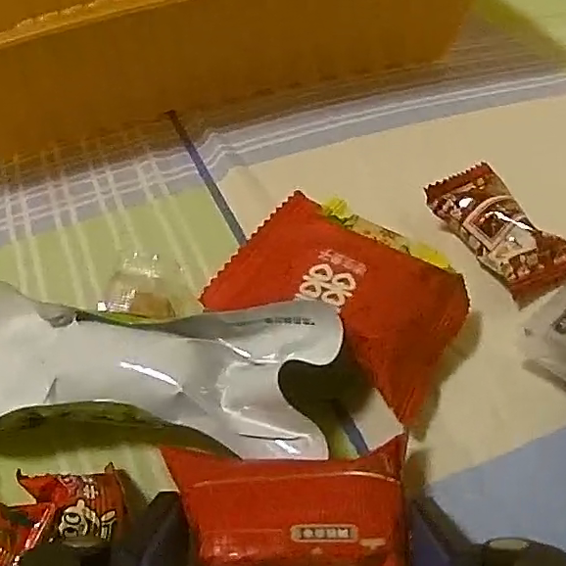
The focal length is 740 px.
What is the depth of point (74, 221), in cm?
25.8
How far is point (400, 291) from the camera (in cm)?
18.4
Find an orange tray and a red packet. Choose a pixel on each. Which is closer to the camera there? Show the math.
Orange tray: at (97, 12), depth ≈ 23.6 cm
Red packet: at (401, 308), depth ≈ 18.4 cm
Compare the depths: 18.4 < 23.6
Closer to the camera: red packet
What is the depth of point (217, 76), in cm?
28.9
